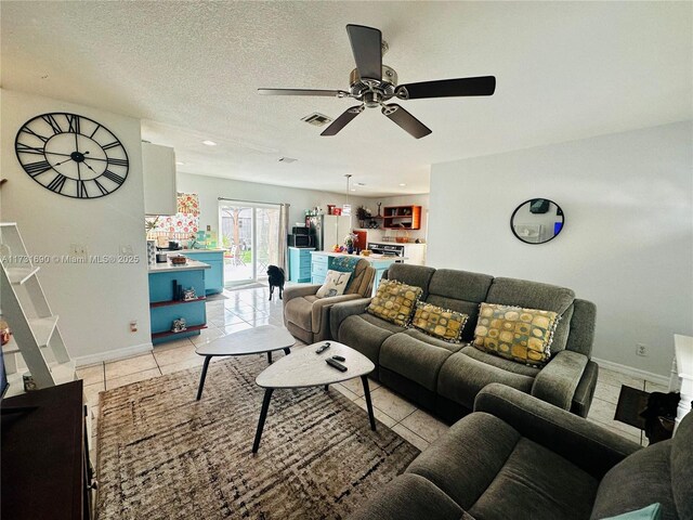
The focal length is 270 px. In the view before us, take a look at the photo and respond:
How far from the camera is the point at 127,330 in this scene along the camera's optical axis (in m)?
2.89

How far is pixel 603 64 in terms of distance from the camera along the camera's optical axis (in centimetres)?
170

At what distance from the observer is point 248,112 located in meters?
2.55

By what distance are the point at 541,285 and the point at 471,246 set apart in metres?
1.83

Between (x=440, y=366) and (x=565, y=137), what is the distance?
9.56 ft

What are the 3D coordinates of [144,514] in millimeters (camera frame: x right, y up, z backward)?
(-994, -1250, -1329)

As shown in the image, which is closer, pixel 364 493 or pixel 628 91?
pixel 364 493

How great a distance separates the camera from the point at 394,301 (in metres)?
2.78

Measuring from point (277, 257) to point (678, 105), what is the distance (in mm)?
6634

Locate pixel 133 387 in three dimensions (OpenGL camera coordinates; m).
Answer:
(-1.85, -1.10, -2.34)

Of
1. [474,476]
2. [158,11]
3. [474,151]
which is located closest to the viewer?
[474,476]

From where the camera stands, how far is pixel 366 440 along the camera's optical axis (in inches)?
71.9

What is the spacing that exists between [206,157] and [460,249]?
418cm

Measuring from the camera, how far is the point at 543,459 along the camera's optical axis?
3.86 ft

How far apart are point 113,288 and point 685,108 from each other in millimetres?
5501

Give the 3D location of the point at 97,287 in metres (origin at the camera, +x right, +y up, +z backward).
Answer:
(-2.49, -0.28, -2.70)

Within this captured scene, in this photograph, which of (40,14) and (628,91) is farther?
(628,91)

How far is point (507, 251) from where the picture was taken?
3.60m

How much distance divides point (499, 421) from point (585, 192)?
2982 mm

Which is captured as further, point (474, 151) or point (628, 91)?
point (474, 151)

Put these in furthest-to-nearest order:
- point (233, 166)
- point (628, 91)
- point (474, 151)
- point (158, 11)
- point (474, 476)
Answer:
point (233, 166)
point (474, 151)
point (628, 91)
point (158, 11)
point (474, 476)

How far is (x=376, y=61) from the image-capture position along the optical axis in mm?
1332

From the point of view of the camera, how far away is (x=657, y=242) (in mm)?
2658
